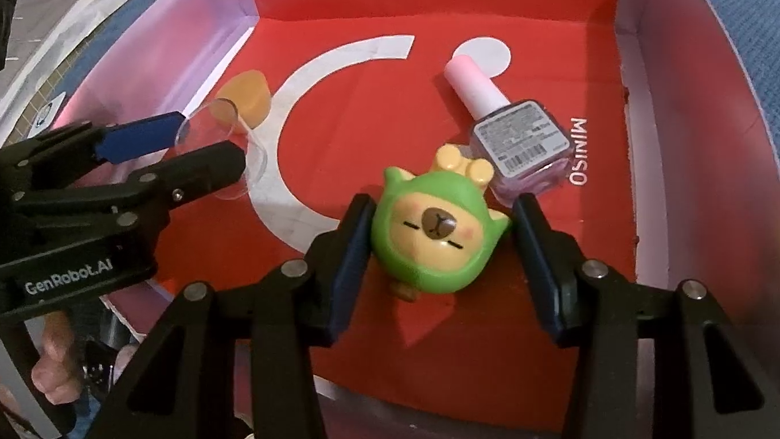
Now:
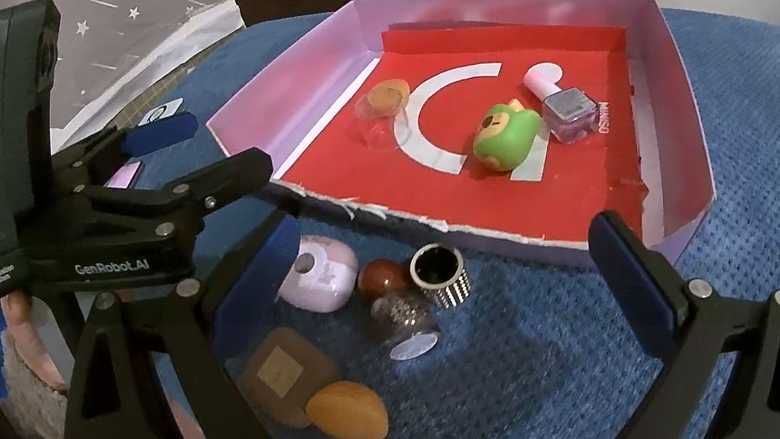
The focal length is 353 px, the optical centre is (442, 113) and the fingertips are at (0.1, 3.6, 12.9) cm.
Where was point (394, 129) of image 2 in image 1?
[246, 155]
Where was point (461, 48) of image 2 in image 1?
[360, 11]
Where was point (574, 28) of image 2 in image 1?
out of view
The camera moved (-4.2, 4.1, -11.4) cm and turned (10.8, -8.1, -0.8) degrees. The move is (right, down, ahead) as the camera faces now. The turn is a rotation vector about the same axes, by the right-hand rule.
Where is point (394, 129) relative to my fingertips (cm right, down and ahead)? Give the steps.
In image 1: (246, 155)
Lens distortion: too large to triangulate
Depth ~ 27.6 cm
Right of the camera = (x - centre x) * depth / focal length = (394 - 442) * 27.6 / 353 = -3.8 cm
Down from the camera = (y - centre y) * depth / focal length = (129 - 113) * 27.6 / 353 = 1.3 cm
Offset = (right, down, depth) - fingertips = (-3.8, 1.3, 27.6) - (0.1, 3.6, 12.9) = (-3.9, -2.3, 14.7) cm
Between the fingers? no
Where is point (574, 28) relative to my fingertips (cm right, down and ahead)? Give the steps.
In image 1: out of view, so can't triangulate
Depth ~ 30.3 cm
Right of the camera ~ 12.1 cm
Down from the camera ~ -7.8 cm
Offset = (right, down, depth) - fingertips = (12.1, -7.8, 30.3) - (0.1, 3.6, 12.9) = (12.0, -11.4, 17.4) cm
Between the fingers? no
